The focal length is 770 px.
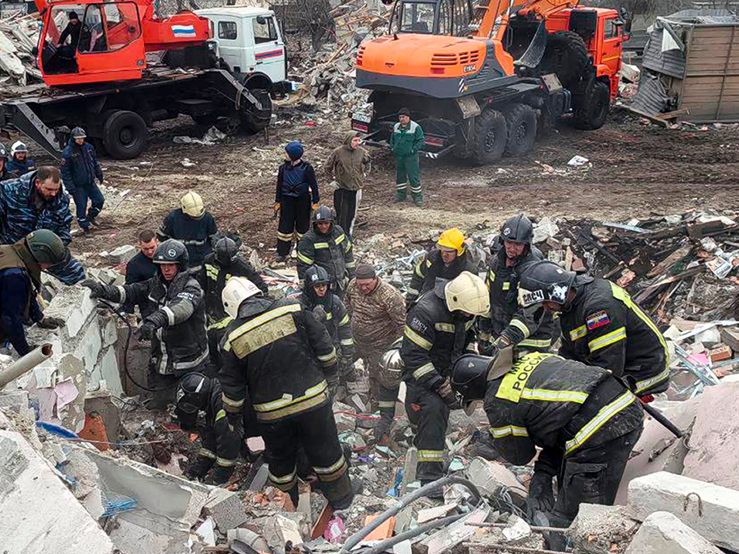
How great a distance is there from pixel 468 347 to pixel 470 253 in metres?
1.48

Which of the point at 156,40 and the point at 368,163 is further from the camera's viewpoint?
the point at 156,40

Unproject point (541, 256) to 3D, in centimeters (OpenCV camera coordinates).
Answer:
(139, -16, 642)

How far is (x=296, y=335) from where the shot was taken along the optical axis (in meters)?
4.65

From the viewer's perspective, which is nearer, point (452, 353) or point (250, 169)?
point (452, 353)

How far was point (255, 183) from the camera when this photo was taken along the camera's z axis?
1267 cm

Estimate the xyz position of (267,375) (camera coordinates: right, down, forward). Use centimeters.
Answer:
(-62, 60, 464)

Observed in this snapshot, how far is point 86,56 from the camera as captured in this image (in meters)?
12.5

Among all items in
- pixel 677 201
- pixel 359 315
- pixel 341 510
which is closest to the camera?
pixel 341 510

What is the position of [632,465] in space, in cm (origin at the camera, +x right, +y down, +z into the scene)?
(154, 112, 469)

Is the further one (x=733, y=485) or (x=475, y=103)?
(x=475, y=103)

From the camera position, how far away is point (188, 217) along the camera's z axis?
6918 mm

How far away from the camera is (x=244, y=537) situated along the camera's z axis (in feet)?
12.6

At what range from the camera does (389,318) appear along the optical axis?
6.46 meters

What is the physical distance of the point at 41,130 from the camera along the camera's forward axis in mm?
11787

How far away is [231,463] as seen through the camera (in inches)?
210

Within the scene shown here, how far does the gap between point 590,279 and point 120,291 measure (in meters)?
3.47

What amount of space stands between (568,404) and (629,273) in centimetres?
496

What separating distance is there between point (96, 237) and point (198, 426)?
16.9ft

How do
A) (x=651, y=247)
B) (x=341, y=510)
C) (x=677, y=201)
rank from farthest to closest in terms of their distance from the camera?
1. (x=677, y=201)
2. (x=651, y=247)
3. (x=341, y=510)

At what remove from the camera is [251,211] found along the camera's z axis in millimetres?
11281

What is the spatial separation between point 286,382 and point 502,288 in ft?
7.52

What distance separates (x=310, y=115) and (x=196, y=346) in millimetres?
12625
